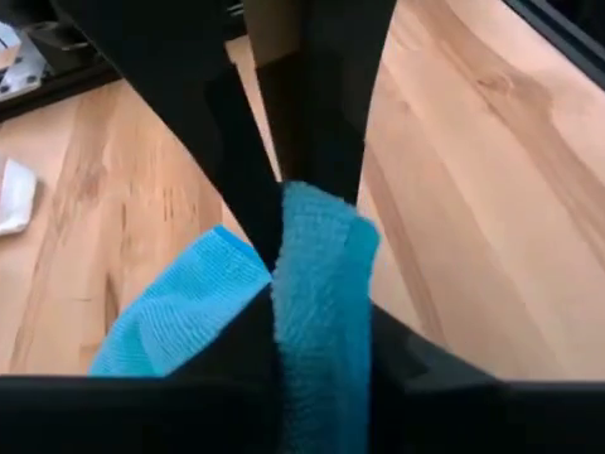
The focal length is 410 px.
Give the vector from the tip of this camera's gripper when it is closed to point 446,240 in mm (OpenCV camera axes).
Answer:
(70, -14, 97)

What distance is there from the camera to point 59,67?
36.9 centimetres

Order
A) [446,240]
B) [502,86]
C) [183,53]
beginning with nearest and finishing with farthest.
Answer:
1. [183,53]
2. [446,240]
3. [502,86]

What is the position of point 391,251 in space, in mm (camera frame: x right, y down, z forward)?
(44, 12, 210)

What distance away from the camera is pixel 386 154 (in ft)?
0.823

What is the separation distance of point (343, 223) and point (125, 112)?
33.2cm

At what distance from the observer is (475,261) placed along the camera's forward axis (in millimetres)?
197

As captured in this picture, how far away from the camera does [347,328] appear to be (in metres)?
0.072

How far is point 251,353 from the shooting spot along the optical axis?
65 millimetres

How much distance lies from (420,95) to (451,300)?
0.147m

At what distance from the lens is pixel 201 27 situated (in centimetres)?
6.2

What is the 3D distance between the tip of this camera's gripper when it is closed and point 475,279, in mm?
113

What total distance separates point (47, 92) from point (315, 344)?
42.6cm

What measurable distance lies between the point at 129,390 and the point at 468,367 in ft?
0.167

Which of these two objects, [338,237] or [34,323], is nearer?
[338,237]

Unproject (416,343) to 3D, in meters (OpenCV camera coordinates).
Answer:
(0.019, 0.020, 0.071)

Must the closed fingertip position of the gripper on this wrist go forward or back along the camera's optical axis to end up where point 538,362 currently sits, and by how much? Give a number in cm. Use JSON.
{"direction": "forward", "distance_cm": 5.7}

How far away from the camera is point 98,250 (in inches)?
10.03

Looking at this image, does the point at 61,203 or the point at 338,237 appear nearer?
the point at 338,237

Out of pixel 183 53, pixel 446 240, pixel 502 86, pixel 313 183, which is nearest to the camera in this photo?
pixel 183 53

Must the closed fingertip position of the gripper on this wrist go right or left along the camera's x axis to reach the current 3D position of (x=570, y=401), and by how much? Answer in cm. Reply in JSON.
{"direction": "right", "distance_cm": 2.2}

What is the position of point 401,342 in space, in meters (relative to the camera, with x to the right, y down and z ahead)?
(0.017, 0.020, 0.071)

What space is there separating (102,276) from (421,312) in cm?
18.4

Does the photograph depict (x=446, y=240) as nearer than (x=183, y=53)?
No

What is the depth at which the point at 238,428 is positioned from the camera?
0.036 metres

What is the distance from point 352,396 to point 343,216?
32 mm

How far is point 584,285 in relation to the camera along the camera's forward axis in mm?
181
